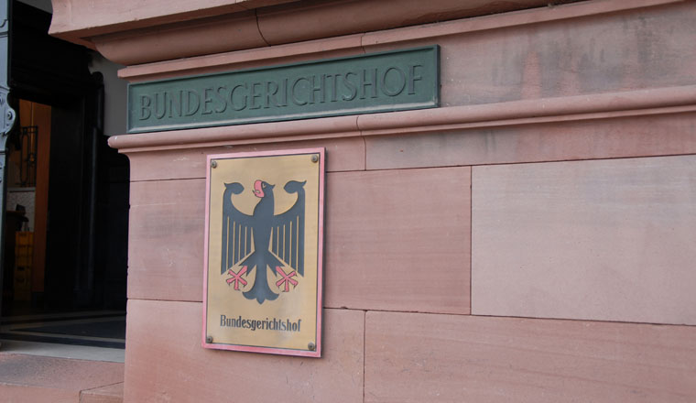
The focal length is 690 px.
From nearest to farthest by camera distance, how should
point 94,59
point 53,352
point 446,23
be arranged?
1. point 446,23
2. point 53,352
3. point 94,59

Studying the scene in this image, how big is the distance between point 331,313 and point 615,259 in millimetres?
1340

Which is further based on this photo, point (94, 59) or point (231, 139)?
point (94, 59)

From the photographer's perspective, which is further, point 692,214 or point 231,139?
point 231,139

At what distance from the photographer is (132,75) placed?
4.04 m

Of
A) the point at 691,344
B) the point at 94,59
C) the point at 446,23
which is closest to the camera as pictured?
the point at 691,344

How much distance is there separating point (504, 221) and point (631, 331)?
0.68 m

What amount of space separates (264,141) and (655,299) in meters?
2.00

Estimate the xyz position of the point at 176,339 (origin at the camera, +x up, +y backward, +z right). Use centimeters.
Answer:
(-75, -376, -93)

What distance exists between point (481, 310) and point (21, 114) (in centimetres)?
1195

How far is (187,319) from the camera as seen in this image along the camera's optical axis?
12.3ft

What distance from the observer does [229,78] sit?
379 centimetres

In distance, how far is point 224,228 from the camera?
3.64 meters

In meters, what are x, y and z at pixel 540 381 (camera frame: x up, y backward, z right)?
(-0.76, -2.92, 0.81)

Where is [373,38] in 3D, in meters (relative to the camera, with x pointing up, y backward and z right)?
(0.80, -3.39, 0.12)

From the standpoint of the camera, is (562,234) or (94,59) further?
(94,59)

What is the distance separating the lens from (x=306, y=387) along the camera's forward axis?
3.42 meters

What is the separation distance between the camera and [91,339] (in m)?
6.15

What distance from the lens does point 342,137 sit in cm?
342

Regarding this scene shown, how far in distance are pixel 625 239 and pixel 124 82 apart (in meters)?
8.54

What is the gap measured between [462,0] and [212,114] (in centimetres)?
150

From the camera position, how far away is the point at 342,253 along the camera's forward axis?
338 cm

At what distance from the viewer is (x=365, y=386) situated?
10.8ft
